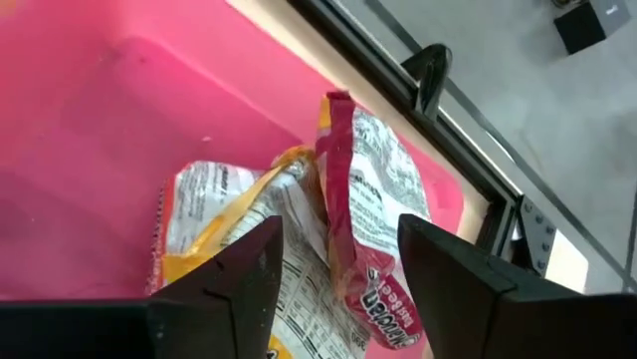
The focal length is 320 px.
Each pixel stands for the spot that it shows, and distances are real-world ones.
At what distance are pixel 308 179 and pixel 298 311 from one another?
0.209 ft

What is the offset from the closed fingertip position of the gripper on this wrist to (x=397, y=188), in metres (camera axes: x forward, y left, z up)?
(0.051, -0.029, 0.013)

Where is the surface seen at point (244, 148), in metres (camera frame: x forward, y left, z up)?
(0.230, 0.051, 0.020)

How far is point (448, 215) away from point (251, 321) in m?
0.229

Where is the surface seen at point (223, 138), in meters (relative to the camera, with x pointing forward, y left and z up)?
(0.225, 0.065, 0.027)

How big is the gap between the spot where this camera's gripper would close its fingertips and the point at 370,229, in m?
0.028

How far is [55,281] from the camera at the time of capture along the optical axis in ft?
0.558

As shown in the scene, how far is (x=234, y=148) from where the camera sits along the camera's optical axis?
22.7cm

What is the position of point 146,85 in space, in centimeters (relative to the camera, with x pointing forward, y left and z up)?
(20.9, 11.0, 5.9)

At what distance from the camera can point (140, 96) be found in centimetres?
20.7

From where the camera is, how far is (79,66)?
19.4cm

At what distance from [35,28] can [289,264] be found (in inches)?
7.93

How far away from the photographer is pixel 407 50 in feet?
5.419

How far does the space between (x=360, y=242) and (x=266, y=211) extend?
0.160ft

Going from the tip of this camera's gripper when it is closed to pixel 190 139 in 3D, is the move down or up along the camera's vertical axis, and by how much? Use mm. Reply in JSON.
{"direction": "up", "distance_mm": 44}

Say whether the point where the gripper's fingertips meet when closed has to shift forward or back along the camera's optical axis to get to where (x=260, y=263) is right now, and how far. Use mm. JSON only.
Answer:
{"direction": "back", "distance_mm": 33}

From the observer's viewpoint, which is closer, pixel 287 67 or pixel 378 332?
pixel 378 332

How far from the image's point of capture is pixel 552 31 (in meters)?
2.325

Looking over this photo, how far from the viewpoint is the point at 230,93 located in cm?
23.2

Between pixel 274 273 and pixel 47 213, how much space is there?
15.9cm

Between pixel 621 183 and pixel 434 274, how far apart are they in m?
3.180

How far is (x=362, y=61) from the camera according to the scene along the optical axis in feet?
0.922

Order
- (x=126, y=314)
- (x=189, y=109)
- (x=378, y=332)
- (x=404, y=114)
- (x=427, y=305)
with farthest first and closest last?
(x=404, y=114), (x=189, y=109), (x=378, y=332), (x=427, y=305), (x=126, y=314)

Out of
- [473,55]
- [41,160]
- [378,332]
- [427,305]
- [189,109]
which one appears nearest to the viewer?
[427,305]

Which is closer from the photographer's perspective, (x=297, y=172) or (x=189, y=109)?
(x=297, y=172)

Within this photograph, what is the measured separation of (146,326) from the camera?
35 millimetres

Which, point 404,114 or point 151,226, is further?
point 404,114
